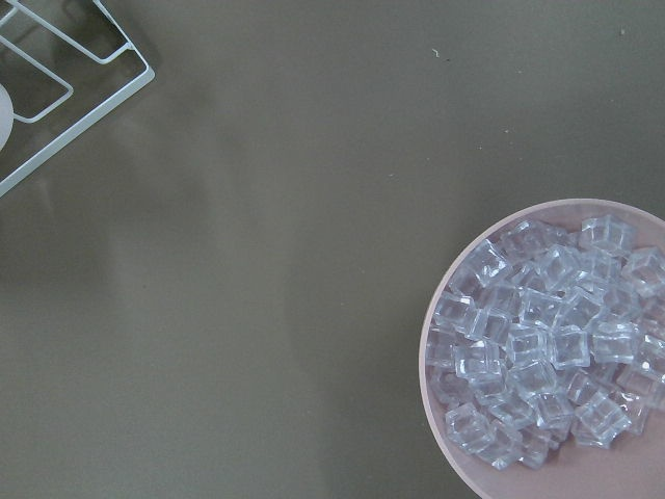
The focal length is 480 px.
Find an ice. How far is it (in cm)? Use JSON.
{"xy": [608, 234], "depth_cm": 31.0}
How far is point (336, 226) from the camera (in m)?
0.384
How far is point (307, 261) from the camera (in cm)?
38.3
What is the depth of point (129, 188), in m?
0.382
